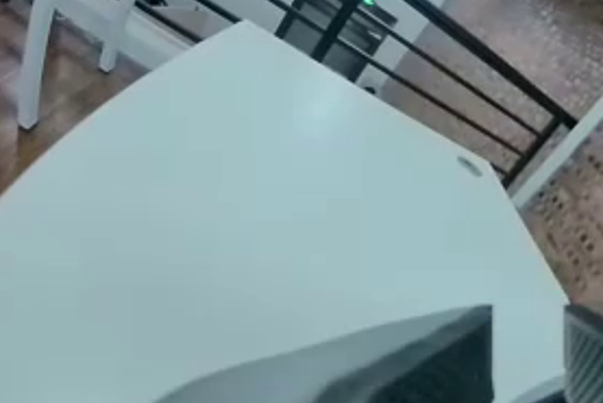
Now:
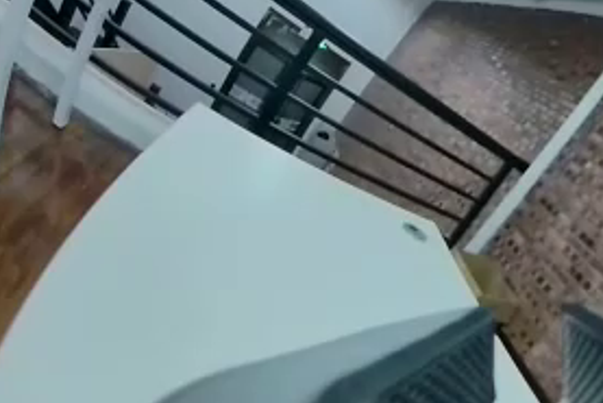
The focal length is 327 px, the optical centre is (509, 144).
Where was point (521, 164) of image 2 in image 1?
[570, 120]
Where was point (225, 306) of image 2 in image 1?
[260, 210]
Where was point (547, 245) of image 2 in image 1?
[592, 203]
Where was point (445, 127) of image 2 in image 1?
[495, 78]
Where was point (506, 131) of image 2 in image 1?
[555, 87]
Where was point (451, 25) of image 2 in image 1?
out of view
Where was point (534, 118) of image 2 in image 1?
[584, 75]
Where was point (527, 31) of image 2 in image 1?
out of view
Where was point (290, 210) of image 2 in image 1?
[341, 126]
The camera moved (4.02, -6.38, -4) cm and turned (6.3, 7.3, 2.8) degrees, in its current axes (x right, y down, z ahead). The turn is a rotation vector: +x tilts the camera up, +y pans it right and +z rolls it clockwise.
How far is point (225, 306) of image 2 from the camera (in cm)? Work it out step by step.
Same point in image 1: (260, 210)
Lens distortion: too large to triangulate
Depth ≈ 22.9 cm
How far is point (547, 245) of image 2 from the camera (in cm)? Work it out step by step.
Same point in image 1: (592, 203)
Lens distortion: small
Without the rotation = (592, 203) rotated by (-6.3, -7.3, -2.8) degrees = (554, 236)
Shift in y = 236 - 245 = -9 px, too small to triangulate
Depth ≈ 177.0 cm
